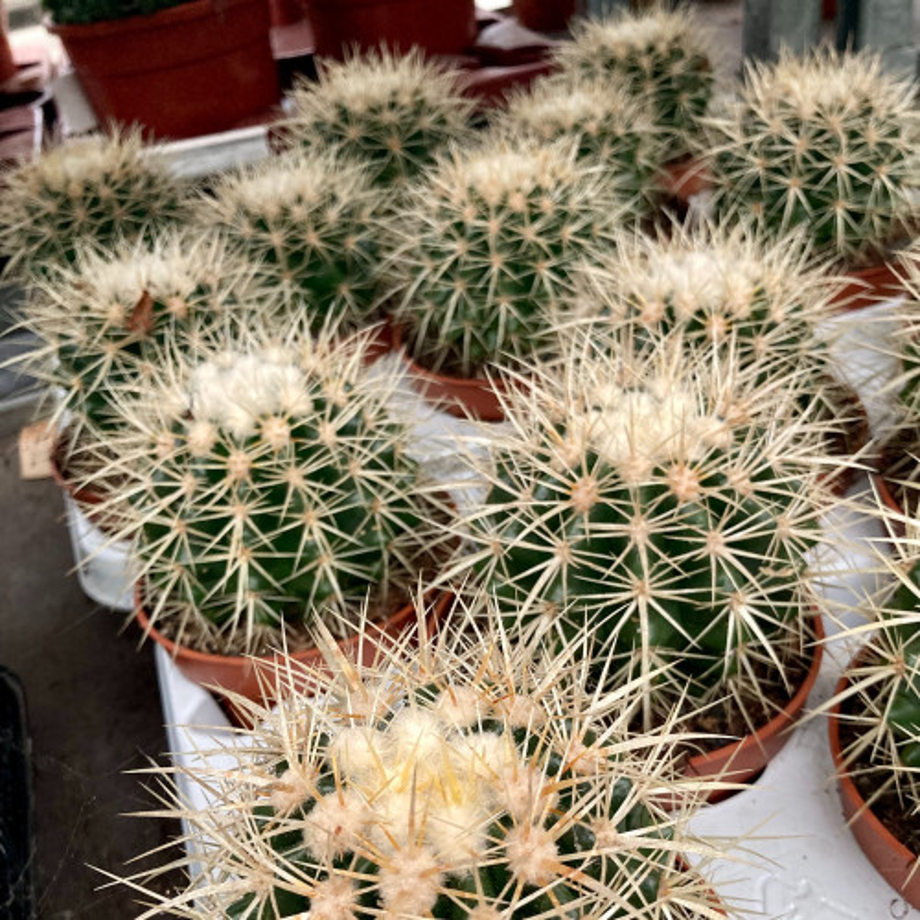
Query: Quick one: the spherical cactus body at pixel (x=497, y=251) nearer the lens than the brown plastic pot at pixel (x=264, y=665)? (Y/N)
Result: N
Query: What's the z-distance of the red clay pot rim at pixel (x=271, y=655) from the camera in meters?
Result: 0.53 m
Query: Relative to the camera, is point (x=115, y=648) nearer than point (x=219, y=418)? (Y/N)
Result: N
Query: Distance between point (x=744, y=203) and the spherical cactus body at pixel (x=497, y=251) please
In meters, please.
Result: 0.14 m
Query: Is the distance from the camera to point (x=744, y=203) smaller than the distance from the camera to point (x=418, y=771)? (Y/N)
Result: N
